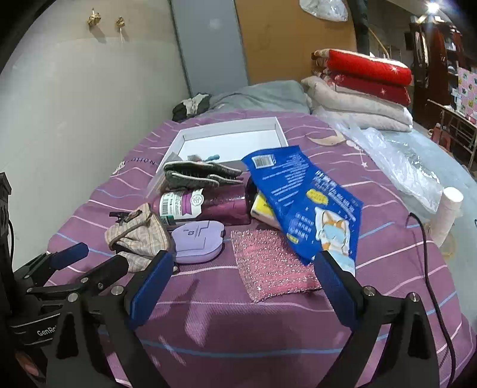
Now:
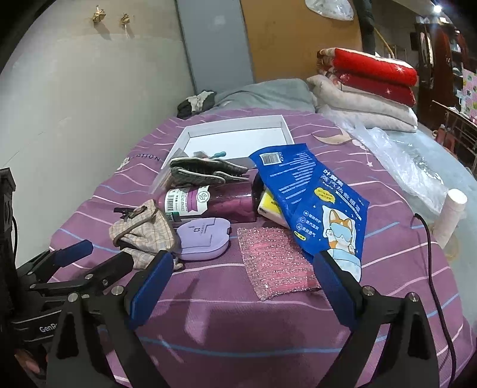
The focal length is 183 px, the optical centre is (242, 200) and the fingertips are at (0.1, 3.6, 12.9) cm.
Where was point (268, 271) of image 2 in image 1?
[261, 273]
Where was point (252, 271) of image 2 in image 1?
[246, 273]
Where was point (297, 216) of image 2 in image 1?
[290, 218]
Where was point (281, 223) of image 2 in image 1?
[274, 225]
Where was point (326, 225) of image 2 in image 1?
[318, 227]
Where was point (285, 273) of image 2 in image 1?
[278, 275]
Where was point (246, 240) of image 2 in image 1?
[240, 242]
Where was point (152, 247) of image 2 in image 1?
[147, 250]
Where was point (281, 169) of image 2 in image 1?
[273, 172]
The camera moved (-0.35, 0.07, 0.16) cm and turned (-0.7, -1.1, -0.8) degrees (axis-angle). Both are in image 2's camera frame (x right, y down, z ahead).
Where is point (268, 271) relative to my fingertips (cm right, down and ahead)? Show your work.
Match in image 1: (261, 273)
Lens distortion: small
Without the rotation = (261, 273) rotated by (0.7, 1.1, 0.8) degrees = (263, 271)
Disparity in x = 263 - 268 = -5 px, too small to triangulate
Depth ≈ 13.6 cm
Right of the camera ≈ 2.1 cm
Down from the camera ≈ 5.6 cm
From the fingertips = (right, down, depth) - fingertips = (2.1, 5.6, 13.6) - (0.1, 3.6, 12.9) = (2.0, 2.0, 0.7) cm
Between the fingers? no
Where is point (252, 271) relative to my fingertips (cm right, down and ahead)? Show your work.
Match in image 1: (246, 273)
Lens distortion: small
Without the rotation = (246, 273) rotated by (0.7, 1.1, 0.8) degrees = (248, 271)
Disparity in x = 248 - 252 = -4 px, too small to triangulate
Depth ≈ 13.8 cm
Right of the camera ≈ 0.8 cm
Down from the camera ≈ 5.7 cm
From the fingertips = (right, down, depth) - fingertips = (0.8, 5.7, 13.8) - (0.1, 3.6, 12.9) = (0.7, 2.1, 0.9) cm
Between the fingers? no
